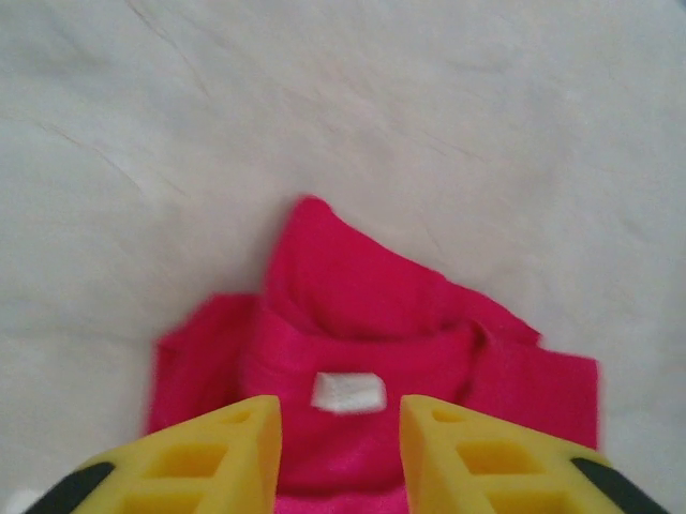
Point to the label, then give the depth in cm. It may not be in the frame, in which case answer "N/A".
(348, 392), 17.9 cm
